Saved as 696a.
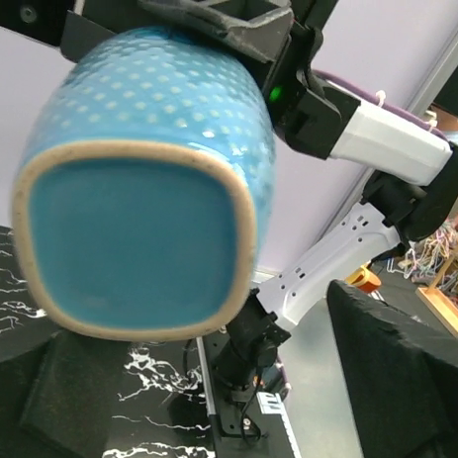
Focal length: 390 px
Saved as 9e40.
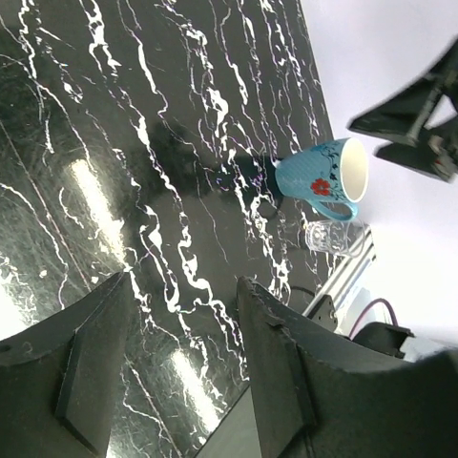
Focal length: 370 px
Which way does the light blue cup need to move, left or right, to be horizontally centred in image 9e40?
Left

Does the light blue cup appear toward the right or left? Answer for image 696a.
Left

